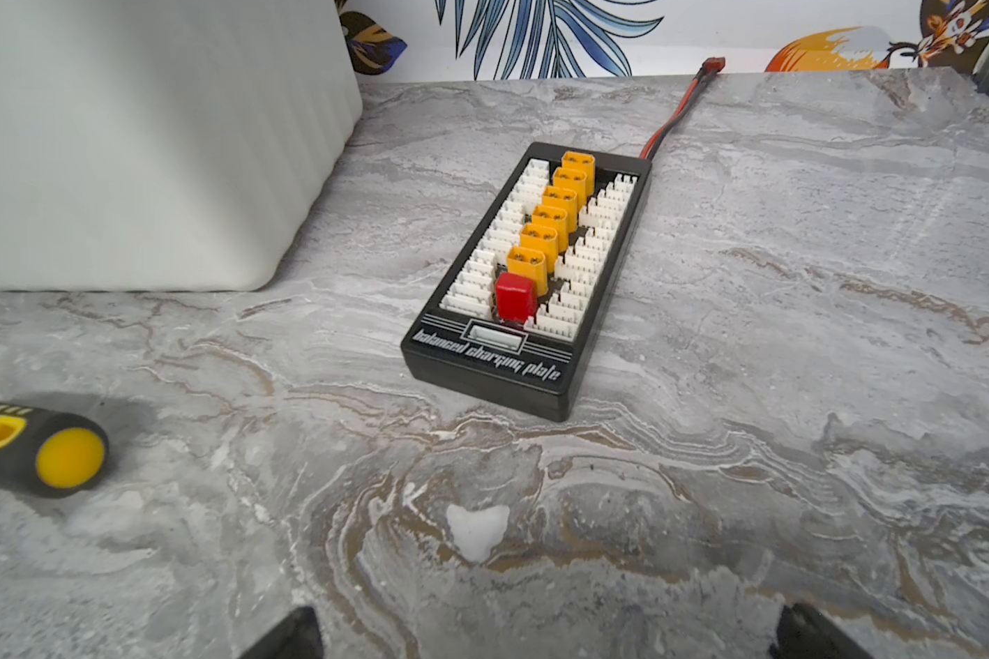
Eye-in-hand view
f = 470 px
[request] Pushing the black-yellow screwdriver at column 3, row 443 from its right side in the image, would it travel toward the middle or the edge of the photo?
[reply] the edge
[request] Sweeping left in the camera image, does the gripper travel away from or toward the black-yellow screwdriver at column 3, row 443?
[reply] toward
